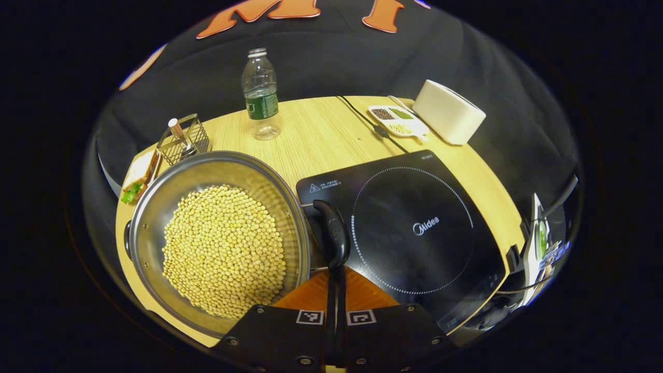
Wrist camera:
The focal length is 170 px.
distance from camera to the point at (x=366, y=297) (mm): 79
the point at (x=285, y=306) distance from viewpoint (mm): 69
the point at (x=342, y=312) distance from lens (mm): 64
